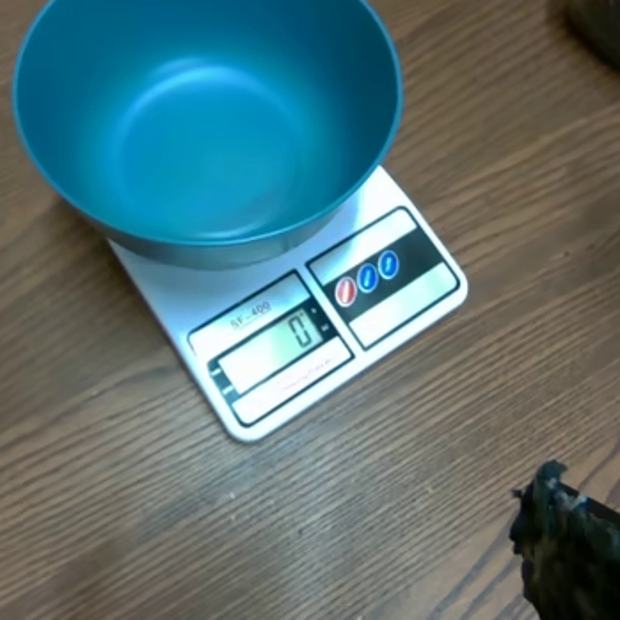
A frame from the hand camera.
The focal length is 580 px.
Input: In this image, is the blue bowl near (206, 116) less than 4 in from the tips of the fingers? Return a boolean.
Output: False
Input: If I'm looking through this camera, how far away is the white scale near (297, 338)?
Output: Around 11.6 in.
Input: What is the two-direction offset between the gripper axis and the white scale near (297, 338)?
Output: You'd move 0.9 in to the right and 2.9 in down.
